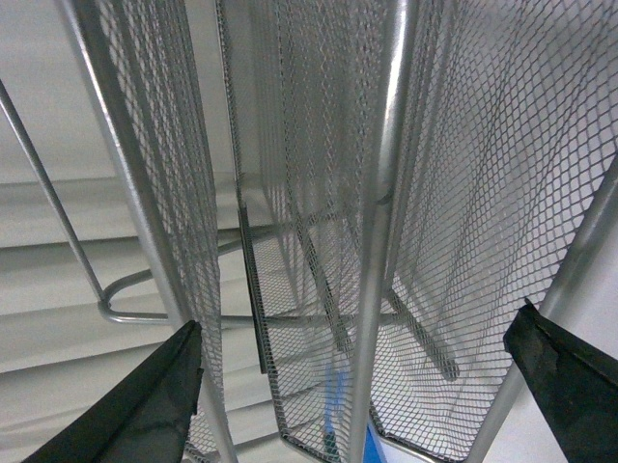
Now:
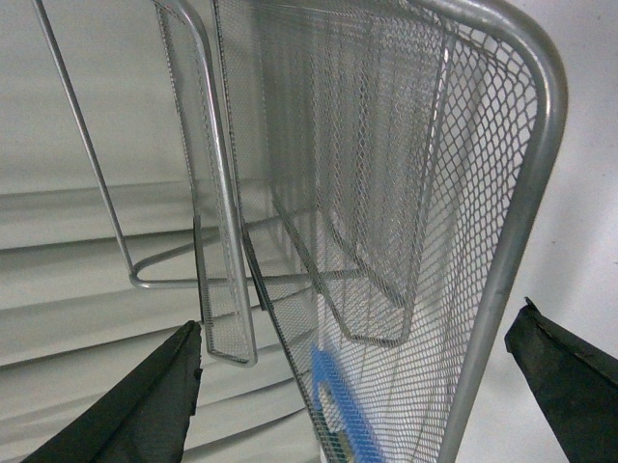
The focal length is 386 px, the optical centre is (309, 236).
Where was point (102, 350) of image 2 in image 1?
[89, 363]
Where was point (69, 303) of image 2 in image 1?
[46, 313]
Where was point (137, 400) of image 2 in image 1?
on the gripper
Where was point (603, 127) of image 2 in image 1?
out of view
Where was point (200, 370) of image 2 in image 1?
on the gripper
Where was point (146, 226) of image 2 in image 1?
[133, 228]
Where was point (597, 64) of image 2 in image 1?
out of view
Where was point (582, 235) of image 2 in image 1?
out of view
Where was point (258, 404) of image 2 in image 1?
[267, 419]
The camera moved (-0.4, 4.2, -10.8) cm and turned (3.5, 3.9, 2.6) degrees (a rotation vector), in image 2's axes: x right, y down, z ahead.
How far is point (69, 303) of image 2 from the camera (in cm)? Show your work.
Same point in image 1: (46, 313)
Lens distortion: small
Corrected for the turn = (46, 313) rotated by (-3.5, -3.9, -2.6) degrees = (6, 356)
Disparity in x = 6 - 69 = -63 px
Pixels from centre = 6 - 309 = -303 px
Depth = (focal length × move right - pixels from centre × move ahead) / disparity = (386 × (-0.4) - (-303) × (-10.8)) / (-63) = (-154.4 - 3272.4) / (-63) = -3426.8 / (-63) = 54.4 cm
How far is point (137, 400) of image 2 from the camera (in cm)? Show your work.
Same point in image 1: it moves with the camera, so can't triangulate
Depth ≈ 7.2 cm
